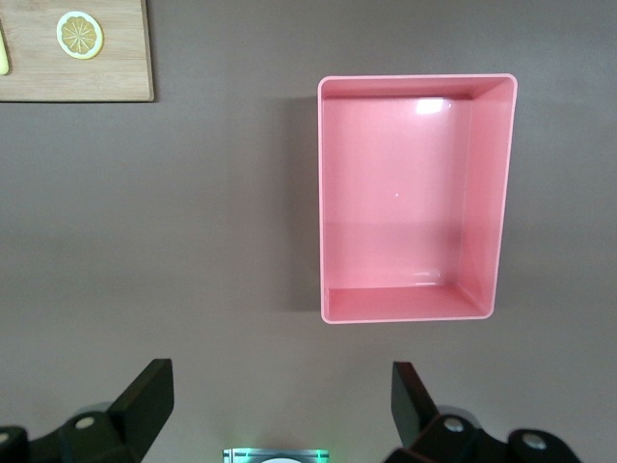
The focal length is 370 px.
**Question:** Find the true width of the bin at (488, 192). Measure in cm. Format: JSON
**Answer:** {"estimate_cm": 25.6}

